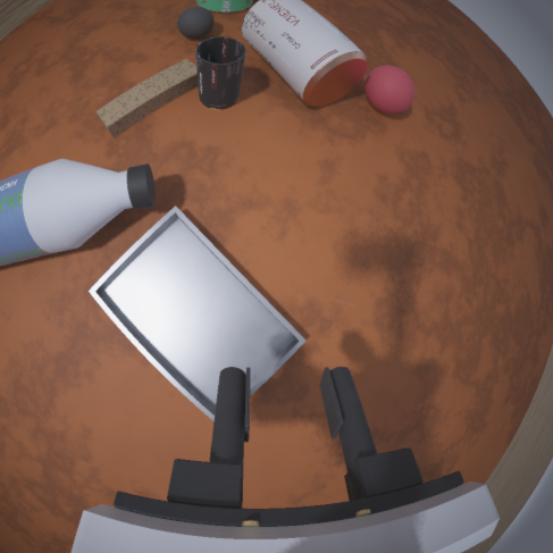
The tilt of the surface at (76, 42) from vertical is 90°.
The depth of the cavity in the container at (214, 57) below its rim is 5 centimeters.
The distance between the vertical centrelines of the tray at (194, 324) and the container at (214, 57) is 20 centimeters.
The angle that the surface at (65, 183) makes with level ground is 26°.
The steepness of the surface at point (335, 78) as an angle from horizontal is 90°.
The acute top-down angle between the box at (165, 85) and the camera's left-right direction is 40°.
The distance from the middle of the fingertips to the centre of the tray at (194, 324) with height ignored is 5 centimeters.
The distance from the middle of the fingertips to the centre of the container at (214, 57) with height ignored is 23 centimeters.
